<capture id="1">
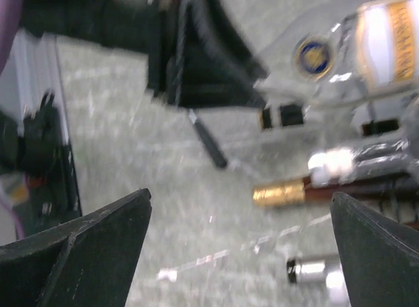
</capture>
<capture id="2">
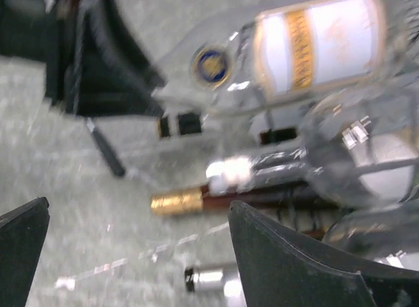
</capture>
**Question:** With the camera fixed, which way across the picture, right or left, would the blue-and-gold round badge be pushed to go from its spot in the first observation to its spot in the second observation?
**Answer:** Left.

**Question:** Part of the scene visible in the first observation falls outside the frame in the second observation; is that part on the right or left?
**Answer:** Left.

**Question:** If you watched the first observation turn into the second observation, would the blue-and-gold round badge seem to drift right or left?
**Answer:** Left.

